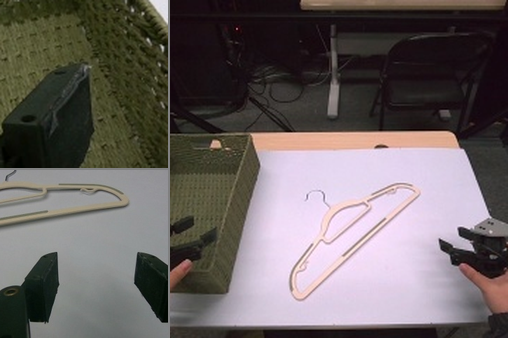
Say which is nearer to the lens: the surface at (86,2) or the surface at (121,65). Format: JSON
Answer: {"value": "surface at (121,65)"}
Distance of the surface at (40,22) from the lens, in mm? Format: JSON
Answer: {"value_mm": 360}
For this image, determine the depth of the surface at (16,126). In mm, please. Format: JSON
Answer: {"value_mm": 76}
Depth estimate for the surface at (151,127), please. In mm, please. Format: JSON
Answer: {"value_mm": 214}
